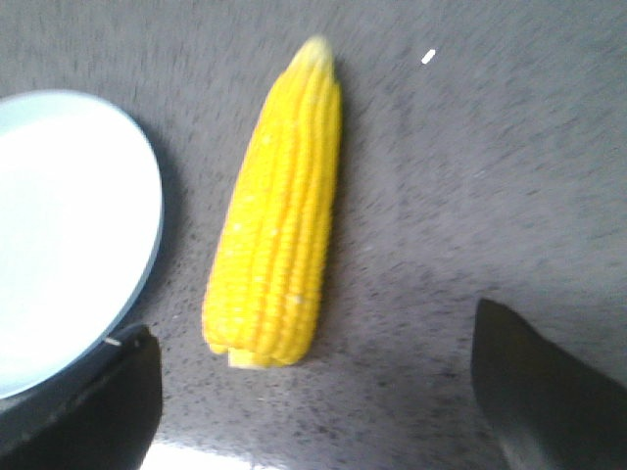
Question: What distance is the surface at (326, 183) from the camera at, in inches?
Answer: 9.2 inches.

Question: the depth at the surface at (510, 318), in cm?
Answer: 11.0 centimeters.

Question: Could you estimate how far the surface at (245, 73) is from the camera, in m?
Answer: 0.309 meters.

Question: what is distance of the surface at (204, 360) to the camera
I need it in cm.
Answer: 24.1 centimeters.

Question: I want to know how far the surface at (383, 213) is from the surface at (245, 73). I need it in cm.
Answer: 13.2 centimeters.

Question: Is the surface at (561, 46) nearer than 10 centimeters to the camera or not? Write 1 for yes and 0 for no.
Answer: 0

